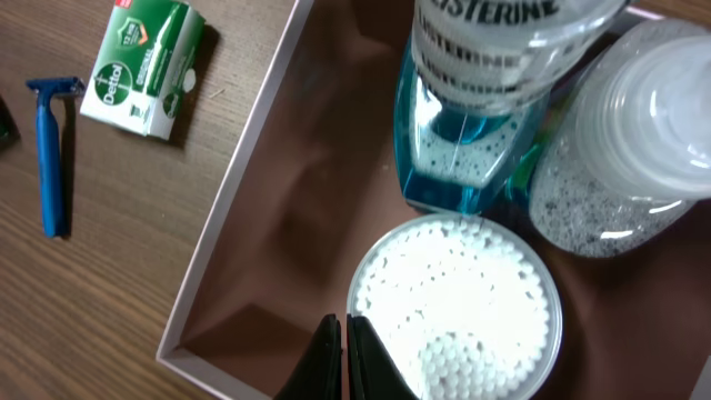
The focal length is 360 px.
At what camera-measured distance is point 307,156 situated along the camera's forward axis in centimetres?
23.4

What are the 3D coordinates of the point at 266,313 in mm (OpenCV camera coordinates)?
(-55, 74, 232)

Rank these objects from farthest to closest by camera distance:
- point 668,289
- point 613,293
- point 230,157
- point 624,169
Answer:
point 230,157 > point 613,293 > point 668,289 > point 624,169

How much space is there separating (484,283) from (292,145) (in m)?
0.15

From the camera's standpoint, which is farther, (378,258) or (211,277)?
(211,277)

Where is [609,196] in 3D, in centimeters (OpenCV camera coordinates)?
(7.8, -0.1, 10.8)

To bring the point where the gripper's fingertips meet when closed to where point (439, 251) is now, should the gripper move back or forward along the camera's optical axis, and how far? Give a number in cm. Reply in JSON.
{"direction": "forward", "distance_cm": 4.4}

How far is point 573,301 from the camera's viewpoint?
20.7cm

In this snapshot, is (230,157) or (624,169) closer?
(624,169)

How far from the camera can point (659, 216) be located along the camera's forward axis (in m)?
0.10

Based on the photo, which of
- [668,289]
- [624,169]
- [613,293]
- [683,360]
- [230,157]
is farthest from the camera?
[230,157]

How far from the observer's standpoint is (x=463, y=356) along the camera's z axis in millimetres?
137

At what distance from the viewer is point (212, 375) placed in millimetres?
150

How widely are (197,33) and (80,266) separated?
18.5cm

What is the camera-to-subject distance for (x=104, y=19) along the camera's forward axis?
0.858ft

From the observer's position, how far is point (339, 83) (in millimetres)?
231

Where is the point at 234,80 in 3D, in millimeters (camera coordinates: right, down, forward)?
(-80, -80, 244)

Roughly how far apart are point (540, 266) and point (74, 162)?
0.31 m

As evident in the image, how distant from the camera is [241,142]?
0.469 ft

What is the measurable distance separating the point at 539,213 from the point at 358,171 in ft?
0.41

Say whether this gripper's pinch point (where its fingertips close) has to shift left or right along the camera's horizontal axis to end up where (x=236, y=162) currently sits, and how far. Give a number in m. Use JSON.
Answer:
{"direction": "left", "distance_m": 0.047}

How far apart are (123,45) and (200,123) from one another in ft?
0.21

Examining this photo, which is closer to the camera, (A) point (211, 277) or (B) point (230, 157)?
(A) point (211, 277)

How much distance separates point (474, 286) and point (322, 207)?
11.8 cm

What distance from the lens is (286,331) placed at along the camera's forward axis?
219mm

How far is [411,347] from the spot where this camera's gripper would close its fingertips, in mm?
55

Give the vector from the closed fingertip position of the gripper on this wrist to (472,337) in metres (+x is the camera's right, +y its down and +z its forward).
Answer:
(0.046, 0.018, 0.042)
